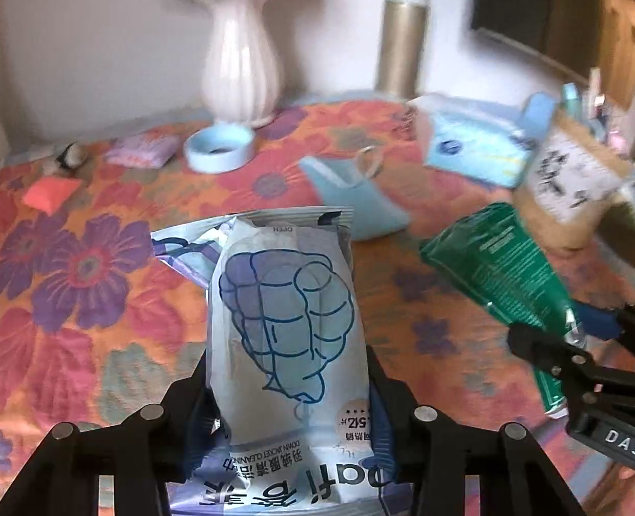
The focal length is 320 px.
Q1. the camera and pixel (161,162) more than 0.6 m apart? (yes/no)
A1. No.

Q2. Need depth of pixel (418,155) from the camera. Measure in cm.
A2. 32.6 cm.

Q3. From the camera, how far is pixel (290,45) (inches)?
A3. 15.1 in.

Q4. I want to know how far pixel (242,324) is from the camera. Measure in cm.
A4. 9.5 cm.

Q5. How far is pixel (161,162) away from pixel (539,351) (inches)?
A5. 13.0 in.

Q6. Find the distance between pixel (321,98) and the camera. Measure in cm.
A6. 40.8 cm.

